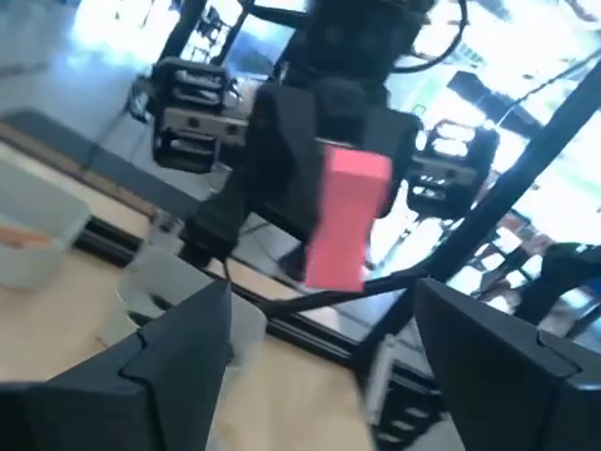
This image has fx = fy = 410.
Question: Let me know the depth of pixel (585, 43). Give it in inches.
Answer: About 150.6 inches.

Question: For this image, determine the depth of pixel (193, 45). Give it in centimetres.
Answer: Its depth is about 108.0 centimetres.

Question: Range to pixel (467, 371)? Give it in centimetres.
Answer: Roughly 8.2 centimetres from the viewpoint.

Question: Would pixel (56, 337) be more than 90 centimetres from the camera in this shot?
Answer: Nope.

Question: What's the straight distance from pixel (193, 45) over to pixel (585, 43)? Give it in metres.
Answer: roughly 4.195 metres

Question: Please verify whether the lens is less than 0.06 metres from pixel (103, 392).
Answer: Yep.

